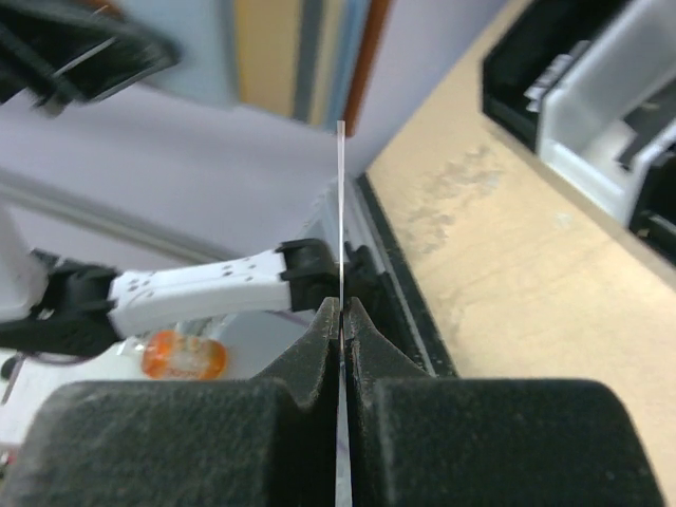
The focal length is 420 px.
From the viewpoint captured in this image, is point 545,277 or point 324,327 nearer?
point 324,327

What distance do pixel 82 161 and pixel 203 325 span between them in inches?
16.40

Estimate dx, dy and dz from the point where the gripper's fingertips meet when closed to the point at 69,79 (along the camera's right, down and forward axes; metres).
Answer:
(-0.168, -0.125, 0.101)

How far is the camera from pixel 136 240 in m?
0.740

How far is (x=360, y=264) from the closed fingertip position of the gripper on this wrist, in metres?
0.475

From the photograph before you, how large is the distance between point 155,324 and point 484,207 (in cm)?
40.6

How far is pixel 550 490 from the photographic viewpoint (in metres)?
0.029

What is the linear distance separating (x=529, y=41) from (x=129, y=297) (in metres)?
0.521

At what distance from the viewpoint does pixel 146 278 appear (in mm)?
471

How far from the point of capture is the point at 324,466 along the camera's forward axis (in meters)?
0.061

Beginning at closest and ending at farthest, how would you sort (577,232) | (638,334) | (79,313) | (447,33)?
(638,334) → (577,232) → (79,313) → (447,33)

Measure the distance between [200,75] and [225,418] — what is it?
0.254 m

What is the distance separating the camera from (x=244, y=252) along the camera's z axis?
0.864m

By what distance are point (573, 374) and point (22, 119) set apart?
768mm

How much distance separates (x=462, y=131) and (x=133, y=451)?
597 millimetres

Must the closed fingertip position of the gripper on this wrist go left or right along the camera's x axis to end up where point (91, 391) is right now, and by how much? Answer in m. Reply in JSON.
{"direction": "left", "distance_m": 0.020}

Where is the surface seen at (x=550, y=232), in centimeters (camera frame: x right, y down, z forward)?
(20.7, -2.6, 41.6)

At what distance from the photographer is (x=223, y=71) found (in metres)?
0.235

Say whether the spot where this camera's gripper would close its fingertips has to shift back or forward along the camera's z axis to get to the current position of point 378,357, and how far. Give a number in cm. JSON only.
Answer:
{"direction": "back", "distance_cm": 6.0}

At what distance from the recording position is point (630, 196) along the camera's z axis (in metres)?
0.316

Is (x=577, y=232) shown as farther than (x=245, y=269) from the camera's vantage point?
No

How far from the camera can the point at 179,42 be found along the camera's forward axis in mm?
229

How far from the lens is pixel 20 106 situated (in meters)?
0.583

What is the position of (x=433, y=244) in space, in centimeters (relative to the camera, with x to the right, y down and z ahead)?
(11.6, -1.9, 54.2)

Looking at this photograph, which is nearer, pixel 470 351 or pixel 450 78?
pixel 470 351

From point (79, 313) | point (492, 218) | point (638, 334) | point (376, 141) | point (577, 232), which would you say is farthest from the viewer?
point (376, 141)

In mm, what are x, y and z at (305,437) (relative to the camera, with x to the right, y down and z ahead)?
(-5, 21, 49)
